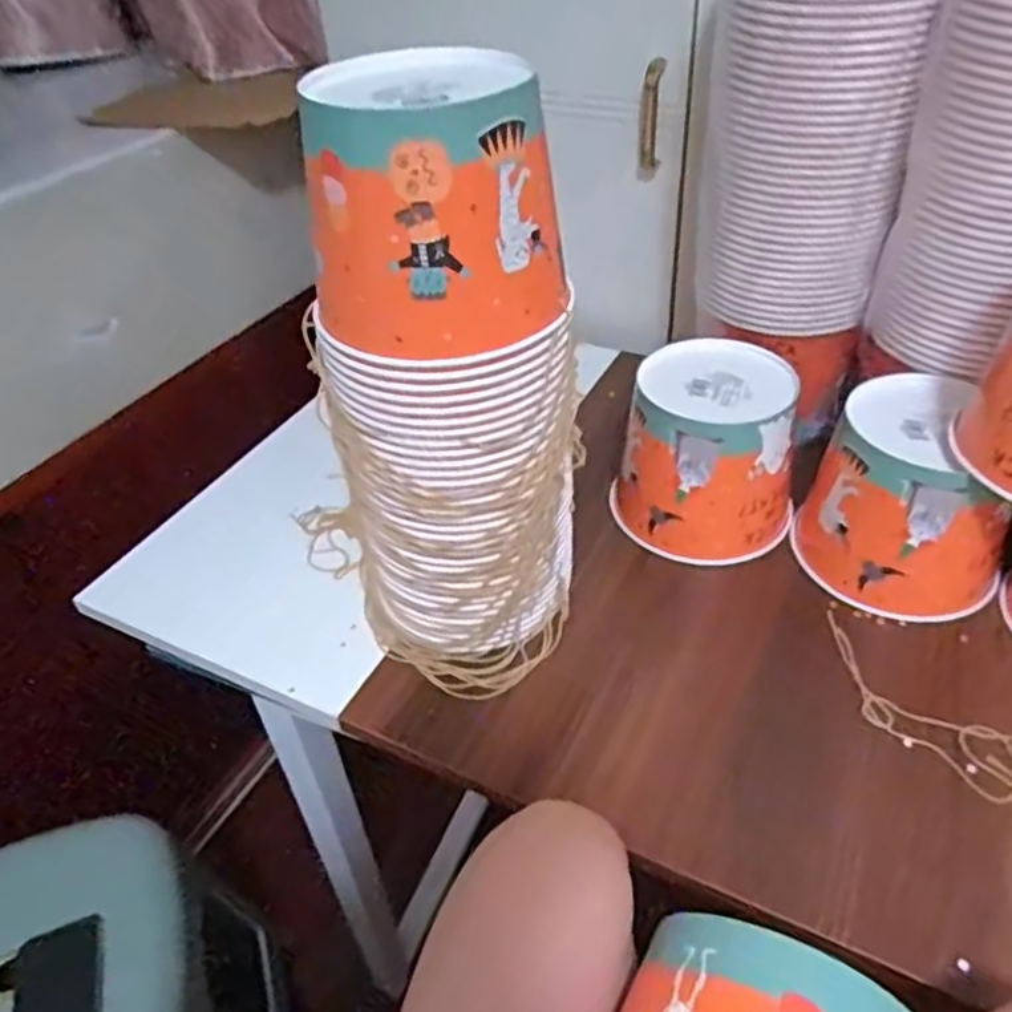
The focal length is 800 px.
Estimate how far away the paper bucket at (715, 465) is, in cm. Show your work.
Endpoints: (703, 337), (703, 566)
Real size ≈ 19.8 cm
Apparent size = 566 − 337 = 229 px
Depth = focal length × real size / apparent size = 800 × 19.8 / 229 = 69.2 cm
